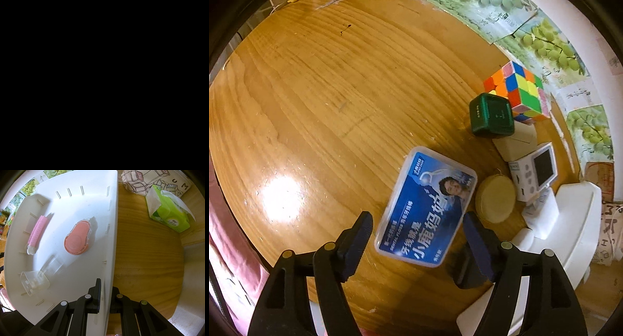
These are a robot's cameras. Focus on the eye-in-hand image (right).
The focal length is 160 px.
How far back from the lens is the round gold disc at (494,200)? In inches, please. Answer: 5.7
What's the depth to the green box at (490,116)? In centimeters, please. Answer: 11.6
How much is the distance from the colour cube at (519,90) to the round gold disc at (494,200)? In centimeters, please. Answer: 11.1
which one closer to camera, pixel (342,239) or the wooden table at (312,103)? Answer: pixel (342,239)
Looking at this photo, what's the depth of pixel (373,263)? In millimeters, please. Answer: 138
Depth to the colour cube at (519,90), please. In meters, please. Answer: 0.110
